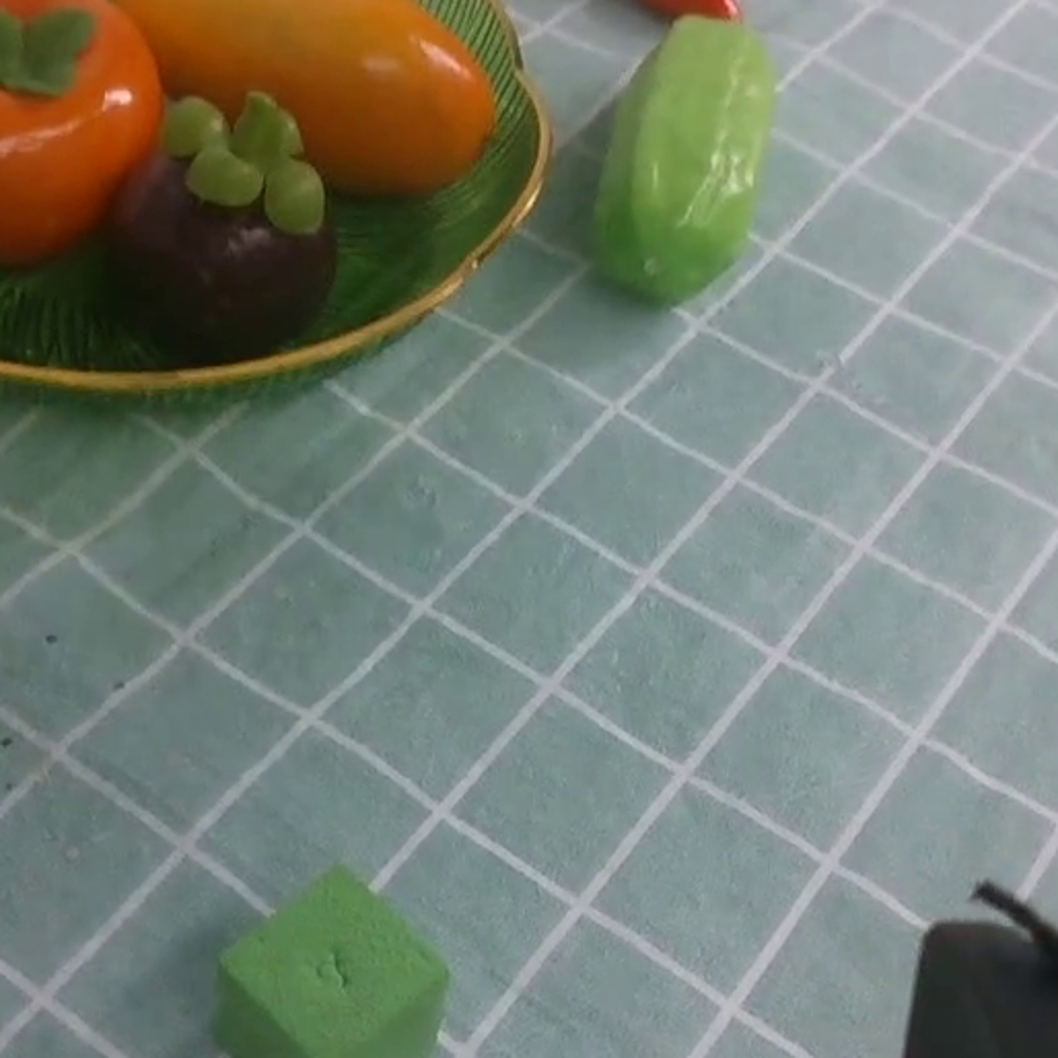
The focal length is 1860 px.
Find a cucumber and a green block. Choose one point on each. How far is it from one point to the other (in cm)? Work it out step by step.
Cucumber: pixel (700, 97), depth ≈ 58.9 cm
Green block: pixel (334, 982), depth ≈ 37.5 cm
Offset in the image plane ≈ 26.3 cm
Depth offset = 58.9 - 37.5 = 21.4 cm
Distance = √(offset in the image plane² + depth offset²) = √(26.3² + 21.4²) = 33.9 cm
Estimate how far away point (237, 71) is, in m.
0.552
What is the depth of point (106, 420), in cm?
53.3
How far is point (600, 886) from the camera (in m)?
0.442
